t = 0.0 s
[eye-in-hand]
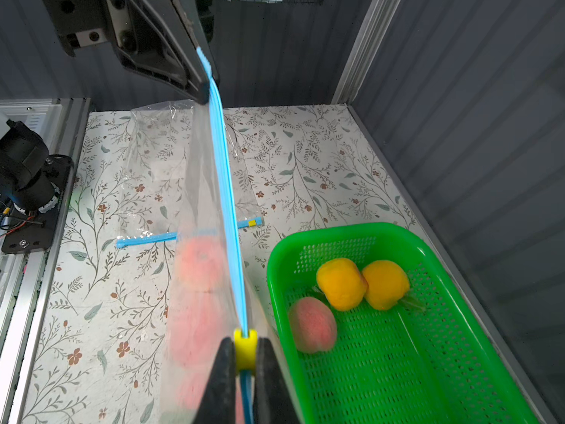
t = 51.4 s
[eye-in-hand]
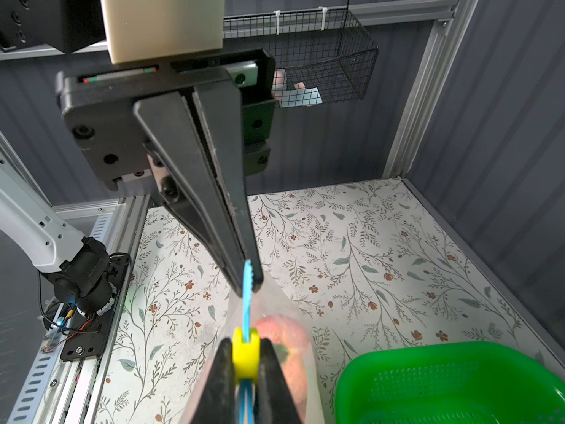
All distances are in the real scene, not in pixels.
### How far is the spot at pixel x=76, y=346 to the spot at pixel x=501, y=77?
They're about 872 millimetres apart.

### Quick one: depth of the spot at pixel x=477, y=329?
Looks like 478 millimetres.

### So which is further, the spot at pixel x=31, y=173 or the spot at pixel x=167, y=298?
the spot at pixel x=31, y=173

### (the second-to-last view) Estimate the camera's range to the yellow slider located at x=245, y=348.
Approximately 85 millimetres.

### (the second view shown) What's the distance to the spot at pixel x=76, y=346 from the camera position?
395 millimetres or so.

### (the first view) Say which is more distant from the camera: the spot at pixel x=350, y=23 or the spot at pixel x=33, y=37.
The farther one is the spot at pixel x=350, y=23.

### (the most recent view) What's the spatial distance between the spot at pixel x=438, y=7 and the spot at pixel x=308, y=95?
Looks like 321 millimetres.

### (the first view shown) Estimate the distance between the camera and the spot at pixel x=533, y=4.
Around 419 millimetres.

